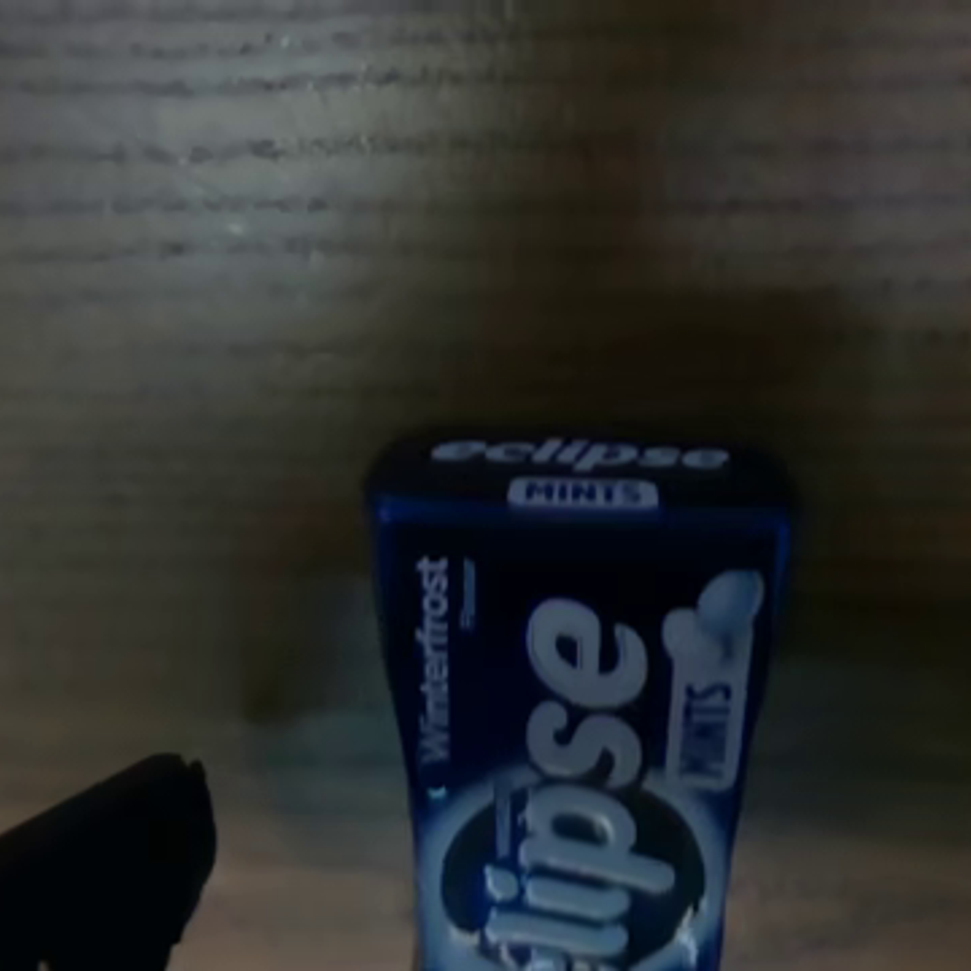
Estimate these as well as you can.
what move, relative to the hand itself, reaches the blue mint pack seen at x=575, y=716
0.3 cm to the left, then 1.9 cm up, then 1.2 cm back
